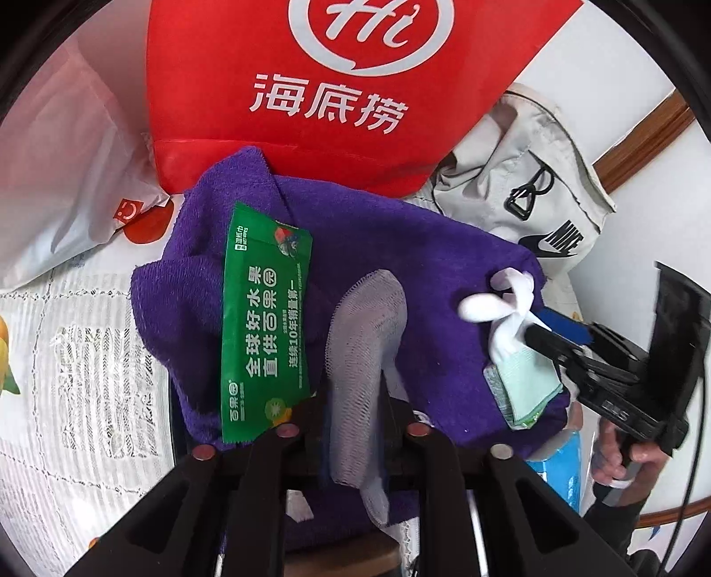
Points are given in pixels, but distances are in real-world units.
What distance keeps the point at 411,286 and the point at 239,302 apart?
0.14 m

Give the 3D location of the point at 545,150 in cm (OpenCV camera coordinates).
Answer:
(18.4, -15.0, 17.7)

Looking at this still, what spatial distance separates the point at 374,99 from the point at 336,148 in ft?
0.15

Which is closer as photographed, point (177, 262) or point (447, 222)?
point (177, 262)

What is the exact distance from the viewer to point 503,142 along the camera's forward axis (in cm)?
18.7

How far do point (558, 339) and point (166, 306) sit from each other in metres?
0.24

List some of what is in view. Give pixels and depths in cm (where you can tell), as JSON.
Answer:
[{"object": "green wet-wipe packet", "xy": [265, 319], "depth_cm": 13.6}, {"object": "beige Nike bag", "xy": [542, 177], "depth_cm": 19.8}, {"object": "mint cuff", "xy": [527, 382], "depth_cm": 18.8}, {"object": "red Haidilao bag", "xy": [338, 84], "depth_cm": 11.6}, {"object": "purple towel", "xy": [400, 248], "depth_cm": 21.9}, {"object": "white plastic bag", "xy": [67, 168]}]

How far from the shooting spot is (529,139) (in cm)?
17.4

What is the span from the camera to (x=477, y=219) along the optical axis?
24.4 centimetres

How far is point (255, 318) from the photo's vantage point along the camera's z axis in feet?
0.43

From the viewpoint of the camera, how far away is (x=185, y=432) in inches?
3.77

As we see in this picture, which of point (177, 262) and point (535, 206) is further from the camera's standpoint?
point (535, 206)

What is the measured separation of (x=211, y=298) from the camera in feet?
0.40

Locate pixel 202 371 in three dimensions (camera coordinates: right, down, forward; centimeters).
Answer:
(-6.8, 2.9, 11.0)

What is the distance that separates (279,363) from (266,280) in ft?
0.14

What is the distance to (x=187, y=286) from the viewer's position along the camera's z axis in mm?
112

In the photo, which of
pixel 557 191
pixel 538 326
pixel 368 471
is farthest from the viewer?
pixel 557 191

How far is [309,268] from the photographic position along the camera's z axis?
0.583 feet
